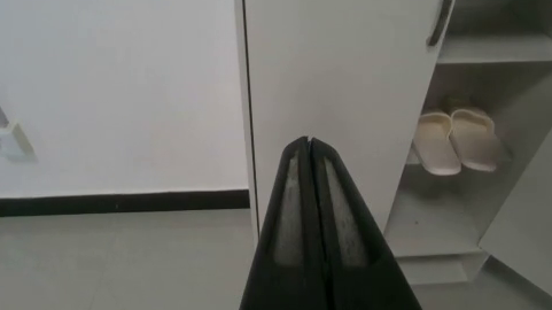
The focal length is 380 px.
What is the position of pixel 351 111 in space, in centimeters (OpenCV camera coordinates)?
(10.1, -5.7, 50.5)

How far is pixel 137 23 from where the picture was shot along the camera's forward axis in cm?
68.9

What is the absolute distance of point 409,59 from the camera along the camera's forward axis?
459 millimetres

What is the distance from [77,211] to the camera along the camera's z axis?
39.50 inches

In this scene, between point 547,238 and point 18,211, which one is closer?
point 547,238

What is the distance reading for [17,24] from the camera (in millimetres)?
682

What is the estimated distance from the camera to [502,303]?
841 millimetres

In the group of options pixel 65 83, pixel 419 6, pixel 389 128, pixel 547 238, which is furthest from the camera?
pixel 65 83

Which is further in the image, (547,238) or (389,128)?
(547,238)

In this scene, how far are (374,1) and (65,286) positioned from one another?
0.888 meters

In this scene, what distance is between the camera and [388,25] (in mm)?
427

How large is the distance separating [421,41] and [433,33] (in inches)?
0.59

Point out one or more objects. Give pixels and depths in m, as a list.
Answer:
- white shelf [498, 48]: 0.570 m

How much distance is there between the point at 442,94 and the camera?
2.672 feet

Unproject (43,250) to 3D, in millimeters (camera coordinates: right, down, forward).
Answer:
(-582, 240, 934)

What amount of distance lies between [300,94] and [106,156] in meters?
0.609

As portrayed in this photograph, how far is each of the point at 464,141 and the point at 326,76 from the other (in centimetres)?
37.6

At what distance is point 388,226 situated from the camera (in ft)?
2.692
